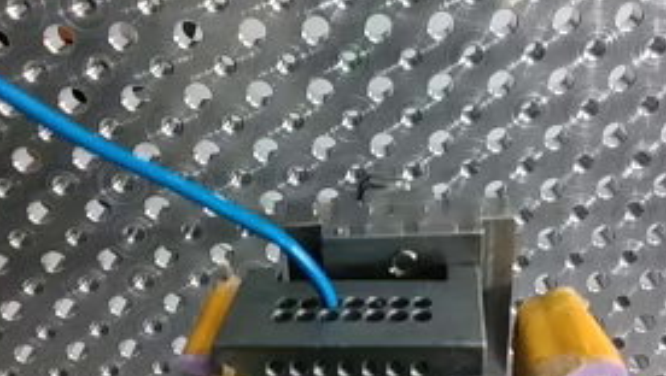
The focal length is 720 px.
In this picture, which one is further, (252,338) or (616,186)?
(616,186)

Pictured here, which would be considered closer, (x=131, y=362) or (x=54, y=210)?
(x=54, y=210)

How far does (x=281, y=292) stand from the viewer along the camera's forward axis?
0.128 m

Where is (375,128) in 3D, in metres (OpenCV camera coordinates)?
(0.014, -0.020, 0.246)

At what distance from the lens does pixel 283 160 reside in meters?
0.251

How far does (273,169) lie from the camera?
0.253 m

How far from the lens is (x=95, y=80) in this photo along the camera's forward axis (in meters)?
0.241

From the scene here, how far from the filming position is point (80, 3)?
23.1 cm

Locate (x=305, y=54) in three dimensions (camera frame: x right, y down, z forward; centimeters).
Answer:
(-0.9, -4.3, 23.5)

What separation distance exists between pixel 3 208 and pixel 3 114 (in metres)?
0.035

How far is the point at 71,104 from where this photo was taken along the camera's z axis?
0.245 metres

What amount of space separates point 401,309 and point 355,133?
0.437 feet

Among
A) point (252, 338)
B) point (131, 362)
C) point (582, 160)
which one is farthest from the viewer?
point (131, 362)

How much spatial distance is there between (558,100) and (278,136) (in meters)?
0.095

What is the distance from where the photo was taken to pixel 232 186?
0.256 metres

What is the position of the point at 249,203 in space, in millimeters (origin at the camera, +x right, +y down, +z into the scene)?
(-29, 6, 259)

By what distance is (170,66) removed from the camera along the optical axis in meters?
0.239

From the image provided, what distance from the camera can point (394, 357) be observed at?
0.390 feet

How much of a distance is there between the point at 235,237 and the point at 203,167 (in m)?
0.029

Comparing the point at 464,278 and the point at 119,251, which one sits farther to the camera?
the point at 119,251

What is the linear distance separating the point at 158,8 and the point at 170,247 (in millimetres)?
85

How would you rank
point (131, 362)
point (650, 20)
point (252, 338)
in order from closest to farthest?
point (252, 338) → point (650, 20) → point (131, 362)

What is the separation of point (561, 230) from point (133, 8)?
163 millimetres
